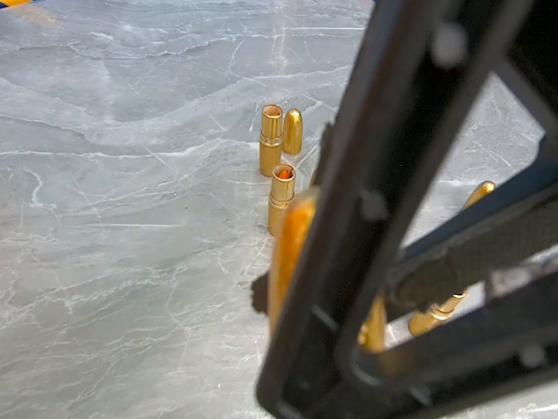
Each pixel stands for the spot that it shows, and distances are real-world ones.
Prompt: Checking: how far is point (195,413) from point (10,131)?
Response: 11.0 in

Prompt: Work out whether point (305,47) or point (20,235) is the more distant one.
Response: point (305,47)

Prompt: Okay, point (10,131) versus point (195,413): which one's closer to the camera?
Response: point (195,413)

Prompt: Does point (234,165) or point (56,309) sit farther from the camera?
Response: point (234,165)

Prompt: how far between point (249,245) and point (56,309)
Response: 5.0 in

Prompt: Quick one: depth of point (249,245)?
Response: 11.6 in

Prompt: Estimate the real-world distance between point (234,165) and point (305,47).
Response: 8.8 in

